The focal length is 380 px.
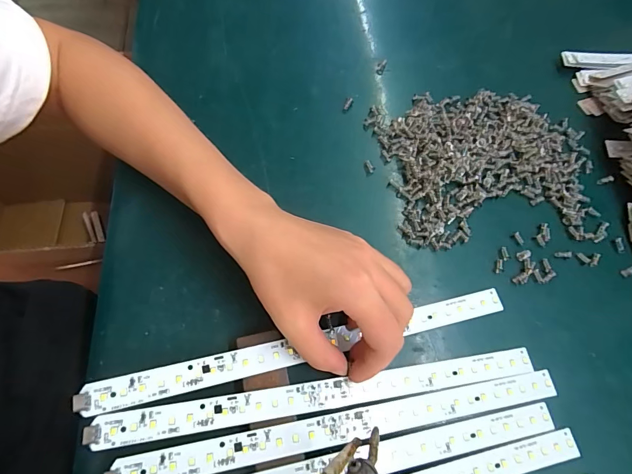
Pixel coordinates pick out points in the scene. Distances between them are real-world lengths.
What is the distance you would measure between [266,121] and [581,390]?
32.2 cm

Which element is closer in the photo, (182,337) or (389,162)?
(182,337)

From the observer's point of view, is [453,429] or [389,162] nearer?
[453,429]

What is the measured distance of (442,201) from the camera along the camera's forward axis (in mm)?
314

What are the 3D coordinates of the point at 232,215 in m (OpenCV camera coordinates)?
(-0.051, -0.013, 0.230)

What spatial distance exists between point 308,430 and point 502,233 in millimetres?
215

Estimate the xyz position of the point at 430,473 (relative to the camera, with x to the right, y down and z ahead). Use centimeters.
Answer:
(7.1, 14.7, 23.5)

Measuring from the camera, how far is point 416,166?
32.4cm

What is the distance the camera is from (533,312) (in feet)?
0.941

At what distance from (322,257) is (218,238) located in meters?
0.068

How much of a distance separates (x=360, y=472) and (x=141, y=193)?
243mm

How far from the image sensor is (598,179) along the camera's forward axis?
0.339m

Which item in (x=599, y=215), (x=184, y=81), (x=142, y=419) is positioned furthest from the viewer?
(x=184, y=81)

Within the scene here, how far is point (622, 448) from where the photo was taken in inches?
10.01

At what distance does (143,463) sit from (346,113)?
0.309 metres

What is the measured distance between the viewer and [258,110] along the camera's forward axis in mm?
343

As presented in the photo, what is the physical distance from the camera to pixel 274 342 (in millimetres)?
249

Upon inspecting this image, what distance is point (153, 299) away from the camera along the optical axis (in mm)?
273

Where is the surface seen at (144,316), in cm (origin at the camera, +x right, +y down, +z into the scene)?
(-12.1, 5.7, 26.8)

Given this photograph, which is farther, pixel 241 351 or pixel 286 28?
pixel 286 28

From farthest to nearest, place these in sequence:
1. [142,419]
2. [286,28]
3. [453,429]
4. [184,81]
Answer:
[286,28], [184,81], [453,429], [142,419]

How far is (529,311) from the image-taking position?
287 millimetres

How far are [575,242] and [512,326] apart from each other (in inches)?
3.85
